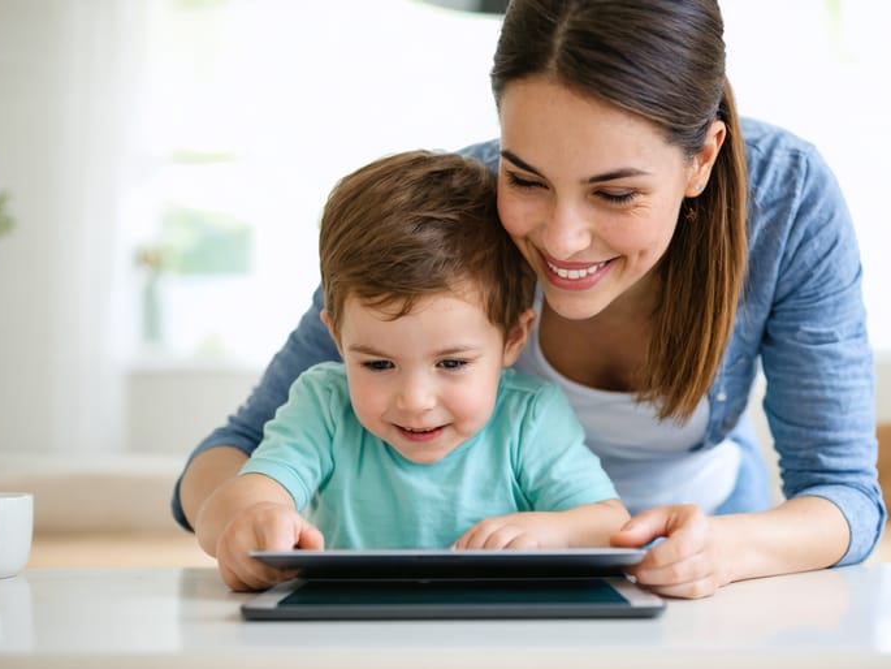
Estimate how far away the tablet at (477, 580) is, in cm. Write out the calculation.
Opposite edges: (246, 601), (664, 601)
True span ≈ 27.6 cm
Span in pixels = 664 - 246 = 418 px
Focal length ≈ 1270 px
Distance = focal length * true span / span in pixels = 1270 * 27.6 / 418 = 83.9 cm
